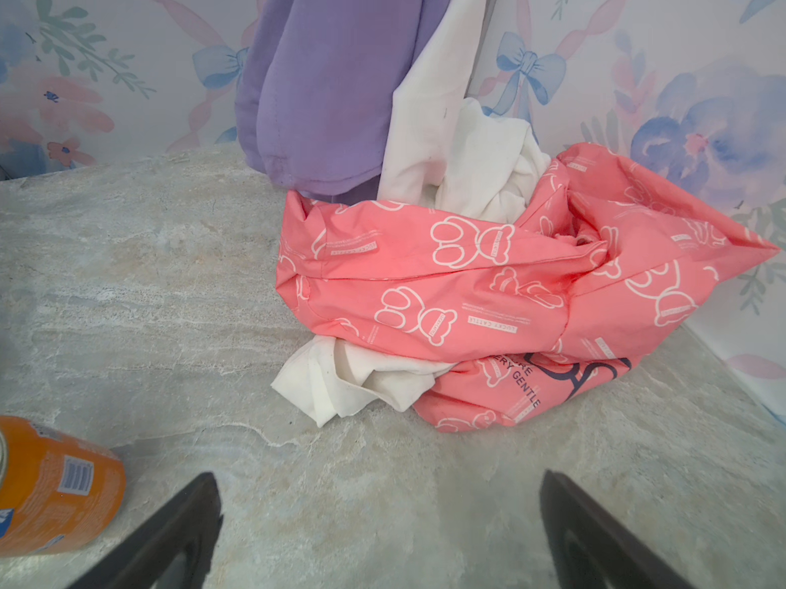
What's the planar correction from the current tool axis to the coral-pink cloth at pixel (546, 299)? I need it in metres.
The alignment correction needed for the coral-pink cloth at pixel (546, 299) in gripper coordinates is 0.145 metres to the right and 0.045 metres down.
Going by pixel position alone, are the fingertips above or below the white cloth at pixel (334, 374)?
In the frame, the fingertips are below the white cloth at pixel (334, 374).
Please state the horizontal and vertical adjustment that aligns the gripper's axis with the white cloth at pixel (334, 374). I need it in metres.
In the gripper's frame, pointing the fingers straight at the white cloth at pixel (334, 374) calls for a shift of 0.034 metres to the left and 0.080 metres down.
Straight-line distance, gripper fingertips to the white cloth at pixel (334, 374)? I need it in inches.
Around 6.7 inches to the white cloth at pixel (334, 374).
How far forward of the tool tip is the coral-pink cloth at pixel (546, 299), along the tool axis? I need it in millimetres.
Around 196 millimetres to go.
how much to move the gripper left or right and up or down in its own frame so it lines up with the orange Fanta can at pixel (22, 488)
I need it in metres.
To line the gripper up with the orange Fanta can at pixel (22, 488) in its own frame, it should move 0.185 metres to the left and 0.074 metres down.
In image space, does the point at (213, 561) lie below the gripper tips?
Yes.
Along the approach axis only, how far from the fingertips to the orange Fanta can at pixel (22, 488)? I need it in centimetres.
5.5 centimetres ahead.
